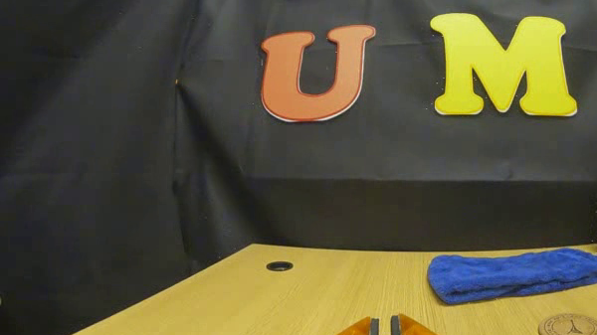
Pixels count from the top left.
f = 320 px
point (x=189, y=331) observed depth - 34.3 cm
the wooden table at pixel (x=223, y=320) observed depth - 37.8 cm
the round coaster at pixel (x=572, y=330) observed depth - 21.4 cm
